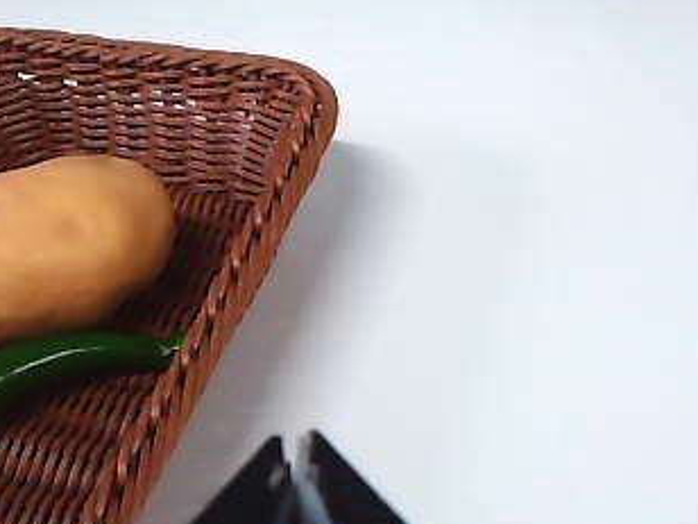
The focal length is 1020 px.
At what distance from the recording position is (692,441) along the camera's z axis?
360 mm

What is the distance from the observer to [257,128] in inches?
16.76

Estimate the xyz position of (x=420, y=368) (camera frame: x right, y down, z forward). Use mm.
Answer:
(27, 41, 391)

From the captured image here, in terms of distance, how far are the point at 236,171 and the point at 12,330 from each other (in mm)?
124

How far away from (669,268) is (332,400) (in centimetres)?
14.6

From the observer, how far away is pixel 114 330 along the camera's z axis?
40.0 cm

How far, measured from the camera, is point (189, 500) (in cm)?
35.8

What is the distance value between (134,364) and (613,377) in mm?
175

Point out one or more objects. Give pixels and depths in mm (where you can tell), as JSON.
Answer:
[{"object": "basket", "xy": [254, 180]}, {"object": "tan potato", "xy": [46, 241], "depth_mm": 350}]

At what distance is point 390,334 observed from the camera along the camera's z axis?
40.4cm

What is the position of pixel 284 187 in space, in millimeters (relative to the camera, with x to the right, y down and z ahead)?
(-23, -27, 369)

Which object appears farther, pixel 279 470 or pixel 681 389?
pixel 681 389

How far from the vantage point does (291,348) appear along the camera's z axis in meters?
0.403

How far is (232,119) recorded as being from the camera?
42.8cm

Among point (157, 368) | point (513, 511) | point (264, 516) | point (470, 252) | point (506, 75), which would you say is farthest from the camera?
point (506, 75)

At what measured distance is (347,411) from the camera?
14.98 inches

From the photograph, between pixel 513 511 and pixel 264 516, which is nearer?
pixel 264 516

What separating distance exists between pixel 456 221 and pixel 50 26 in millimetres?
281
